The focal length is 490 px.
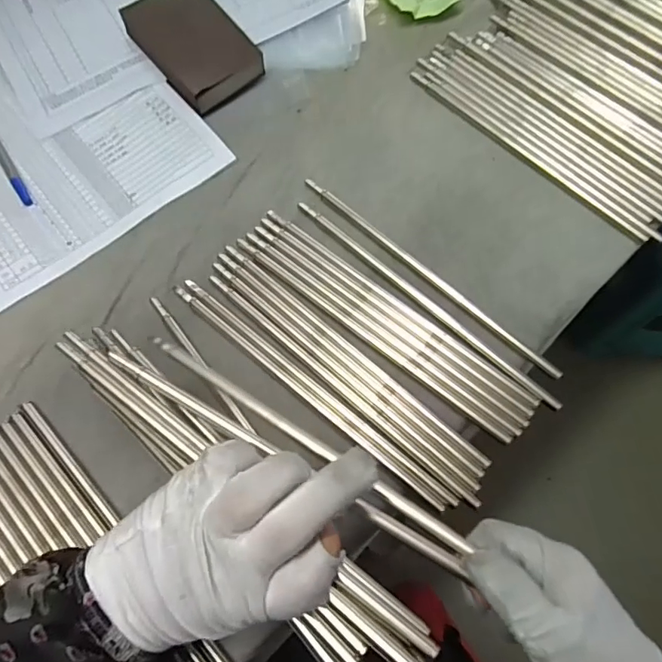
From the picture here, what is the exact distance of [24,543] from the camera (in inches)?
11.47

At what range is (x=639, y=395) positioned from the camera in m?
1.309

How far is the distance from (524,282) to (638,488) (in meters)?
1.308

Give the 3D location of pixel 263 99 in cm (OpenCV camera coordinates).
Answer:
(-5.6, -19.5, 42.8)

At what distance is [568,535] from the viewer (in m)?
1.394

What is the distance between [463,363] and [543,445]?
130.1 cm

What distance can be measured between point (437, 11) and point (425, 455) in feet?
1.327

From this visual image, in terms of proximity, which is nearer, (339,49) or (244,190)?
(244,190)

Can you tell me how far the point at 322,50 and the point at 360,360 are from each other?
290 mm

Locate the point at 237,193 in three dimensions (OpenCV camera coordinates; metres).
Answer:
(-0.072, -0.107, 0.392)

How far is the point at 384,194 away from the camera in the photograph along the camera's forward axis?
0.384 metres

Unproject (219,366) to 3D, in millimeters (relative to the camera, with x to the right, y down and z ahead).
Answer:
(-75, 24, 335)

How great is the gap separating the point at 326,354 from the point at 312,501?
0.483 feet

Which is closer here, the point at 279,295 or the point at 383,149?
the point at 279,295

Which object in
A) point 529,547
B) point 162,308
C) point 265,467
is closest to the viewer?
point 265,467

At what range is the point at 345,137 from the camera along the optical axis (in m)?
0.410

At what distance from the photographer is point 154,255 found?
0.375 meters

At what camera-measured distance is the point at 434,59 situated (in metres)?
0.440

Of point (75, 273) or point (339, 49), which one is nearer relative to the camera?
point (75, 273)

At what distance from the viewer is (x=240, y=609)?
0.200 meters

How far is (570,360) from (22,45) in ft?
4.498

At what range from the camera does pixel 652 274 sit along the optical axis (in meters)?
0.871

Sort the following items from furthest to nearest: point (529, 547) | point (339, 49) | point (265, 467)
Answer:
point (339, 49), point (529, 547), point (265, 467)
